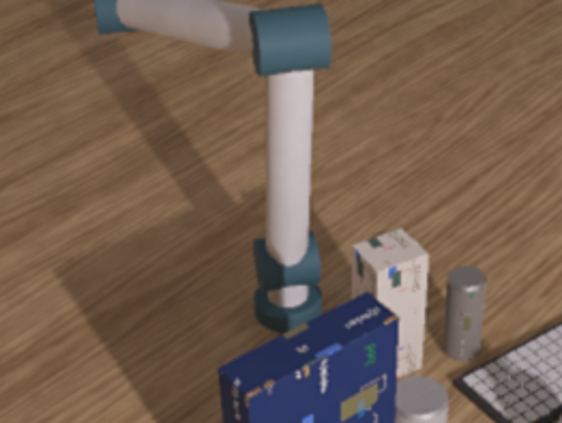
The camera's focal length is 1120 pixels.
What distance separates the spot at pixel (x=303, y=63) from the camera? Reply in plain English. 1.28 m.
Report the depth value at the spot at pixel (x=367, y=91). Reply in plain English. I'd say 2.15 m.
I want to know how far the spot at pixel (x=282, y=409) is from the camera. Reply in plain English. Somewhere near 1.16 m.
